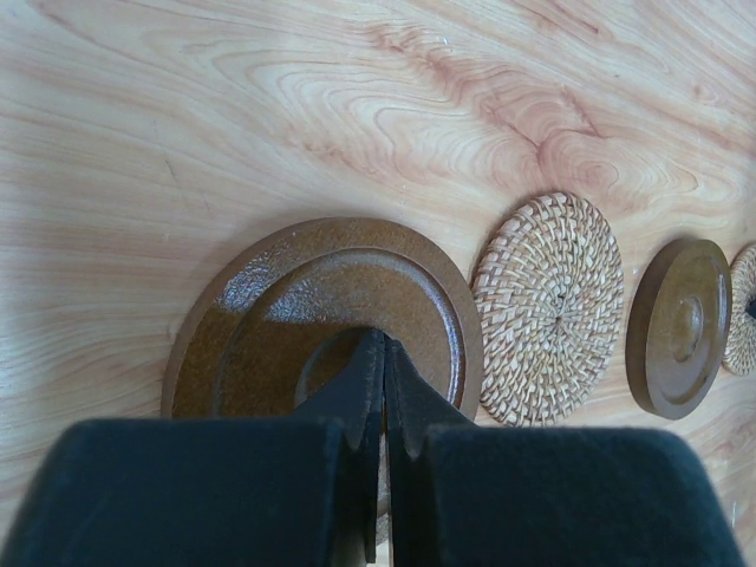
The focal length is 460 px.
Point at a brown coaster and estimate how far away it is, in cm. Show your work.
Pixel: (678, 325)
Endpoints: (660, 415), (695, 240)
Apparent span = √((695 − 660)² + (415 − 240)²) = 178 px
True span ≈ 10.3 cm
Depth = focal length × true span ÷ apparent span = 460 × 10.3 ÷ 178 = 26.6 cm
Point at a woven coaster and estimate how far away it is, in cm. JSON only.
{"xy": [547, 289], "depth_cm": 19.8}
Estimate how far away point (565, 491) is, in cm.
3.2
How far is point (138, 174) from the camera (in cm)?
11.2
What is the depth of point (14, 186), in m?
0.10
